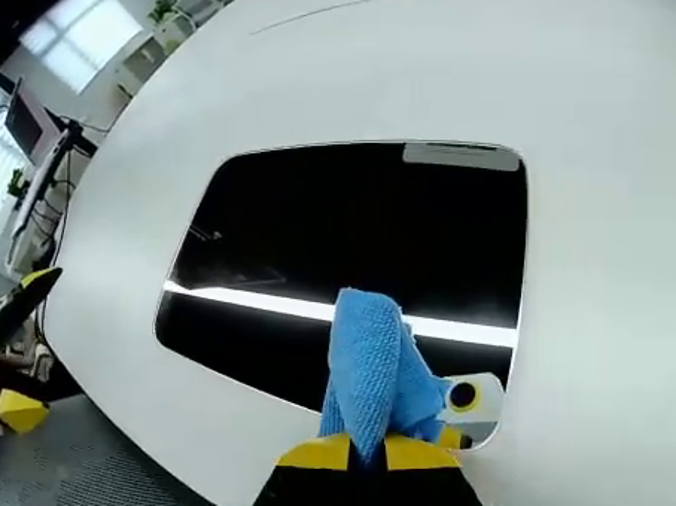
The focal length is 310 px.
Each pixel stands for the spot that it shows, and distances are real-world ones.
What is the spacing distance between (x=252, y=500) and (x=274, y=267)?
0.134 m

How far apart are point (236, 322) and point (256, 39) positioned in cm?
48.0

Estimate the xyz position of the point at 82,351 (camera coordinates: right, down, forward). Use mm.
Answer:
(-288, 97, 250)

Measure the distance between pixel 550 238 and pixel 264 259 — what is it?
15.6 cm

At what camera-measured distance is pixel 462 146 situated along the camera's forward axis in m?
0.165

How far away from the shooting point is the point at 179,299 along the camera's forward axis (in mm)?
199

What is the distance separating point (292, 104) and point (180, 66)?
54.8 cm

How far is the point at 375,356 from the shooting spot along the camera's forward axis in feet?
0.325

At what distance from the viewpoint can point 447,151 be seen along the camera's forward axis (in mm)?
166

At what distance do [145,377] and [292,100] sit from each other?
265 mm

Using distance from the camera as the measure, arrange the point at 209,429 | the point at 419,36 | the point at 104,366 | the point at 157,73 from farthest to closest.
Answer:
the point at 157,73, the point at 419,36, the point at 104,366, the point at 209,429

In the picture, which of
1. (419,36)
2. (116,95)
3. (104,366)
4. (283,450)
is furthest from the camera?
(116,95)

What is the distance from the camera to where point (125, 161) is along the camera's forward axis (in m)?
0.408

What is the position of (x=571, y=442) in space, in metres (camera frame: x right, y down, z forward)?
(0.099, 0.076, 0.086)

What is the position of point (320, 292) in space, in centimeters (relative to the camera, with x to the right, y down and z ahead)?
(-0.9, 2.0, 15.6)

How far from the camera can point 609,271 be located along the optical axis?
0.356 ft

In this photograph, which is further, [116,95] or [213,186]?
[116,95]

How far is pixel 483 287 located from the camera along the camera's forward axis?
126 mm

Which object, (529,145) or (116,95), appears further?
(116,95)

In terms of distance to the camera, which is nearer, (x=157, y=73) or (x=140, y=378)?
(x=140, y=378)

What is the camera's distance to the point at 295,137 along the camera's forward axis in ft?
0.762

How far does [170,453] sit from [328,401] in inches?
5.57

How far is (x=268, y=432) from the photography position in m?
0.140
